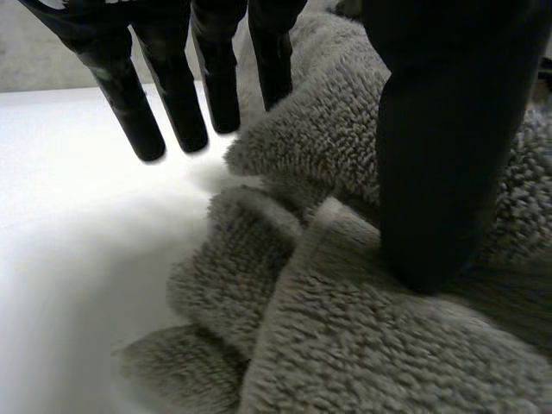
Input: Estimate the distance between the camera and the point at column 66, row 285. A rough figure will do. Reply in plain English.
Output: Depth: 25 centimeters.
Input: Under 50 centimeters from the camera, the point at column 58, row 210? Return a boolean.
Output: true
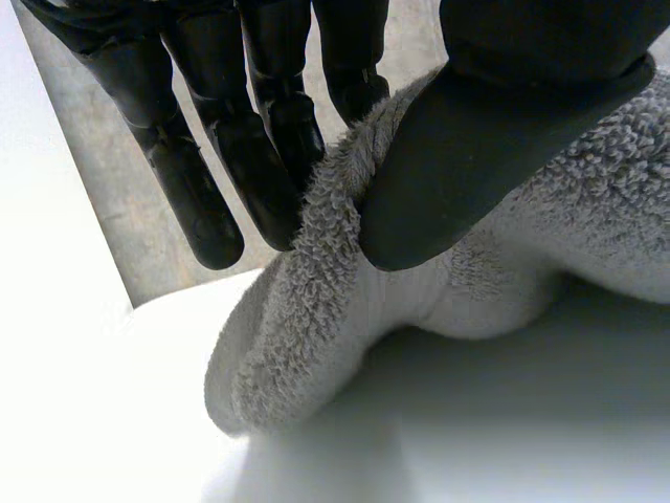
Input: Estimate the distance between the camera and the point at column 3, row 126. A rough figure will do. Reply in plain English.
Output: Depth: 45 centimeters.
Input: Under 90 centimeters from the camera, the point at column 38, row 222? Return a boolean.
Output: true
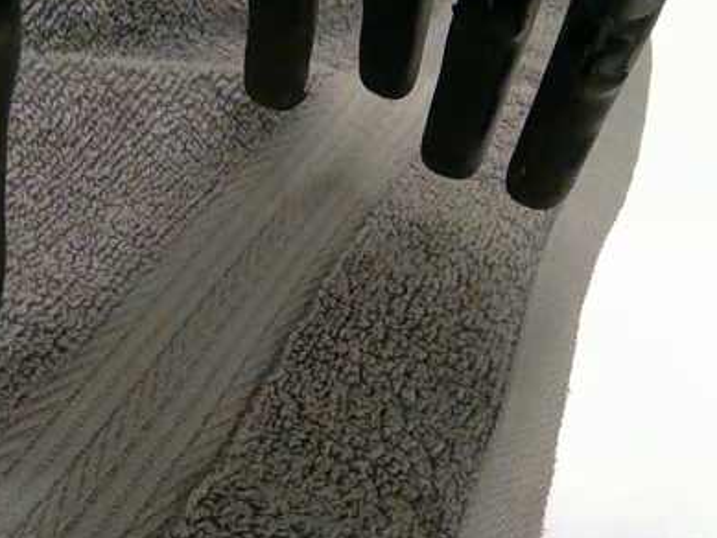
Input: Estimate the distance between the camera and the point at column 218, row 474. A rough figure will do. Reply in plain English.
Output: Depth: 16 centimeters.
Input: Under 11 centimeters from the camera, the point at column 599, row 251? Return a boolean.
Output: false
